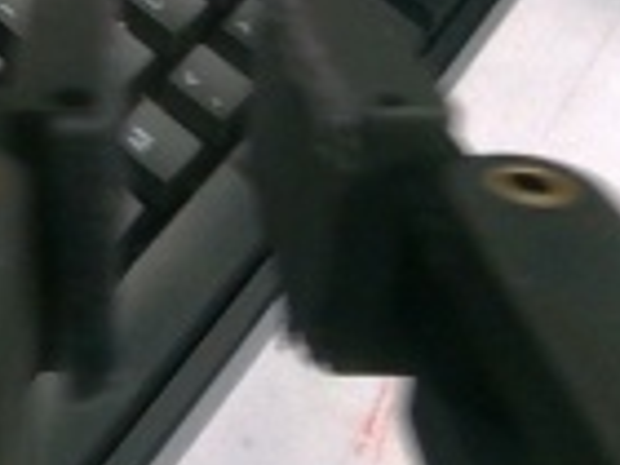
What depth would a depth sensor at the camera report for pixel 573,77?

25.6 centimetres

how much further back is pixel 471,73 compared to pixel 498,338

17.2 centimetres

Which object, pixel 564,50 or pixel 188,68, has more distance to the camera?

pixel 564,50

